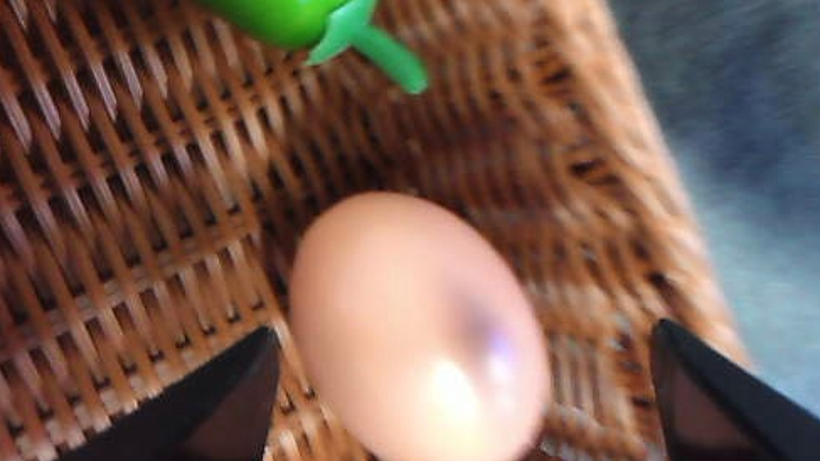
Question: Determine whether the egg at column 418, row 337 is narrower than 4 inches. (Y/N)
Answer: Y

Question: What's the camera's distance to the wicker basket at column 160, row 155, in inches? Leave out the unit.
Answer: 6.3

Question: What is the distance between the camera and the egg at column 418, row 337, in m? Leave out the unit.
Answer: 0.140

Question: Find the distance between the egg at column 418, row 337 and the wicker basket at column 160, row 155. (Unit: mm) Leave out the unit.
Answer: 67

